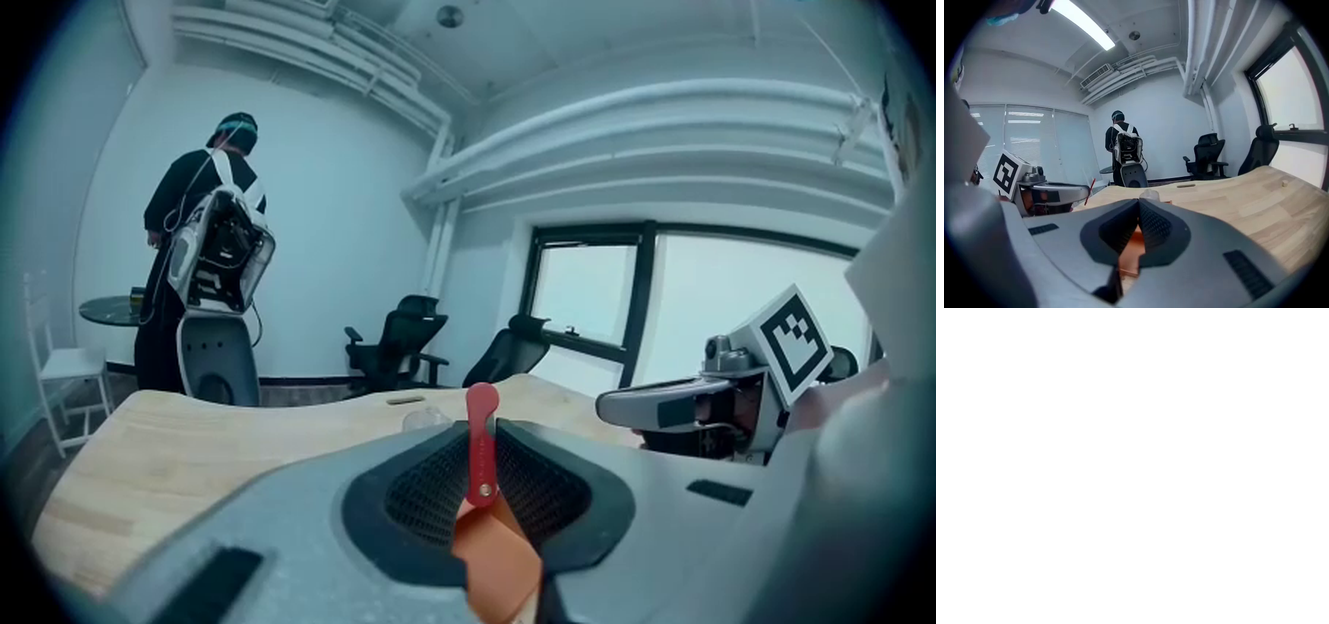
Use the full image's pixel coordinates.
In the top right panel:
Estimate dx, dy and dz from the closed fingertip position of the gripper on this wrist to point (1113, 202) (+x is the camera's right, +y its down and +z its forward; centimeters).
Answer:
(-15.2, 26.4, 43.8)

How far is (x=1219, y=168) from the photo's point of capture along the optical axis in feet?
3.094

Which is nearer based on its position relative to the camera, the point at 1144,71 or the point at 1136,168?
the point at 1136,168

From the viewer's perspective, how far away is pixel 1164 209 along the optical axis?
80mm

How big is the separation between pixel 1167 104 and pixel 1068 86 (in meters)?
2.756

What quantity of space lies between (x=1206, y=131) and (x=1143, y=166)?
172.5 cm

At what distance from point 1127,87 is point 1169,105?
51.96 inches

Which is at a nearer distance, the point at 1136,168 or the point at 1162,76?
the point at 1136,168

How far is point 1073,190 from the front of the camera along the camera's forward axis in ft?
0.454

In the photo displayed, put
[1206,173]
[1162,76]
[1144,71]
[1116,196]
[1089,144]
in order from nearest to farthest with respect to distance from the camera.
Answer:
[1116,196], [1206,173], [1144,71], [1162,76], [1089,144]

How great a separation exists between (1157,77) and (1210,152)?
2.181 m

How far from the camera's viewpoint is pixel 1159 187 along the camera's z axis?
61.8cm

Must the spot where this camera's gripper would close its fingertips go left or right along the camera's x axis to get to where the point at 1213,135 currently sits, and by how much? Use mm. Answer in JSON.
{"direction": "right", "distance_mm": 1099}

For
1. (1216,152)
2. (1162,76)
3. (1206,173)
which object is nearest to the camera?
(1216,152)

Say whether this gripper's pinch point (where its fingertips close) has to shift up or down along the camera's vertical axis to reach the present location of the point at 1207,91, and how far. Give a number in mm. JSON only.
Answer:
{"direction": "up", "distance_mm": 1184}

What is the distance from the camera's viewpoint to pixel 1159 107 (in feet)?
6.623

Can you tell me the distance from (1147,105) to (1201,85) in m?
1.292

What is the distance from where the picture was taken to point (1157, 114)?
2059 millimetres

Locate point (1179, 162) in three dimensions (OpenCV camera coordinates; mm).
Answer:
(973, 216, 2024)

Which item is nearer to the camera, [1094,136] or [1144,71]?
[1144,71]

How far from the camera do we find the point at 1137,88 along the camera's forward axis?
214.8 centimetres

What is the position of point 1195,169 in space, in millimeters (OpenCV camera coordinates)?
(997, 281, 1391)

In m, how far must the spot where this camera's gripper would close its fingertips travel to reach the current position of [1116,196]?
0.578

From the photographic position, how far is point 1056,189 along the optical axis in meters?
0.117

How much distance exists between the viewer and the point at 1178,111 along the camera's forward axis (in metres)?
1.878

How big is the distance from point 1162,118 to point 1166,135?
0.417m

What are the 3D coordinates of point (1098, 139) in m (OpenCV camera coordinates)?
(-1.237, -0.458, 2.750)
